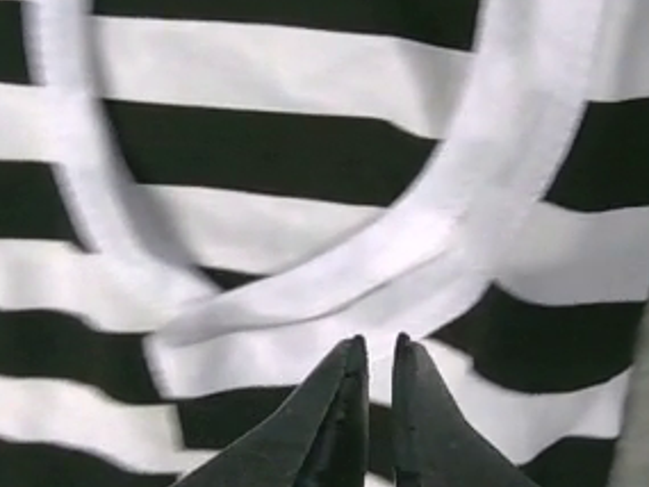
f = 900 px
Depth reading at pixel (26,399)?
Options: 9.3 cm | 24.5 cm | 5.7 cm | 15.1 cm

24.5 cm

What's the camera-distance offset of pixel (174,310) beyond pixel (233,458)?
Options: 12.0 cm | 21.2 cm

12.0 cm

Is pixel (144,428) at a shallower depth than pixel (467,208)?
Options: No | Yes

No

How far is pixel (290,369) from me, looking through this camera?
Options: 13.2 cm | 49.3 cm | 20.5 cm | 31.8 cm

20.5 cm

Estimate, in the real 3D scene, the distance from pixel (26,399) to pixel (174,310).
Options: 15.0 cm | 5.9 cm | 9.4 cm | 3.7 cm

5.9 cm

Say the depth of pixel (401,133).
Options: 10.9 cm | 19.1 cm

19.1 cm

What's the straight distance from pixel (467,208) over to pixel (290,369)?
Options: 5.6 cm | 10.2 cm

5.6 cm

